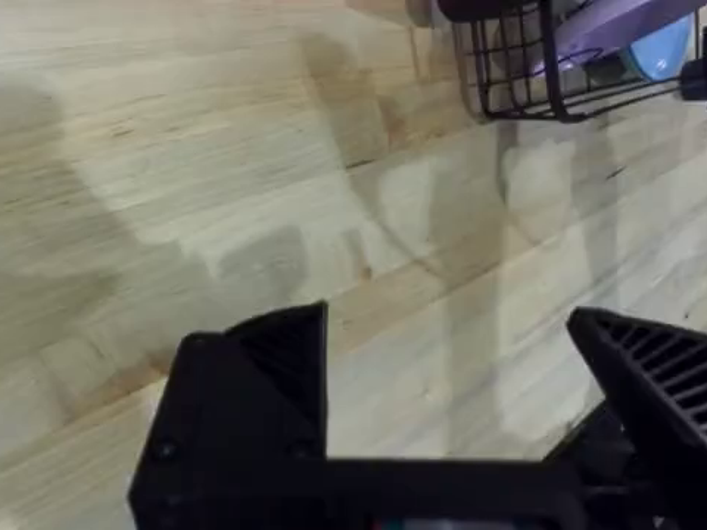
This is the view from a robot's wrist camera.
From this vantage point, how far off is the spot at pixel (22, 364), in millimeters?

277 mm

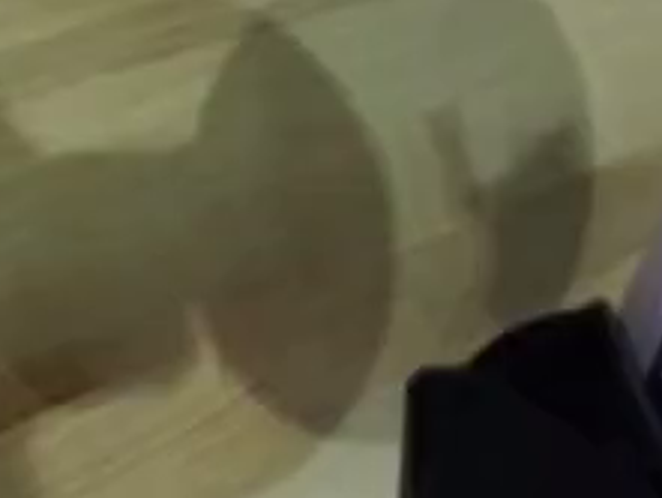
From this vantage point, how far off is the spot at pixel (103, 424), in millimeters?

346 mm

